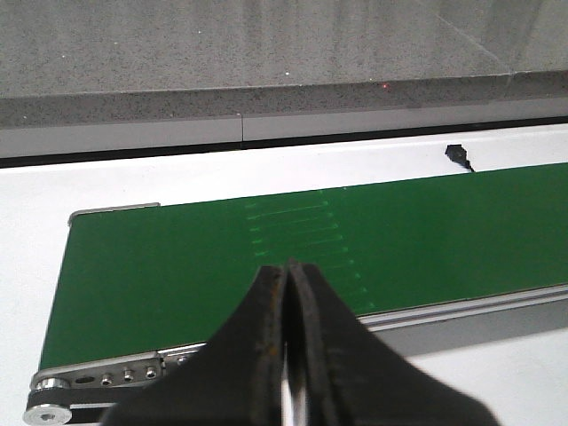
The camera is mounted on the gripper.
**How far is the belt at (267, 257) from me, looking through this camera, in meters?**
0.368 meters

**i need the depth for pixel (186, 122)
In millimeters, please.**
571 millimeters

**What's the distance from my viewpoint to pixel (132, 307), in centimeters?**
32.7 centimeters

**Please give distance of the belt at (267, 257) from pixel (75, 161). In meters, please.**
0.339 meters

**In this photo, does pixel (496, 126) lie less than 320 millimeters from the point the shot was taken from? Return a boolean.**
false

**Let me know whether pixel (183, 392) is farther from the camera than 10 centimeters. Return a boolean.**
false

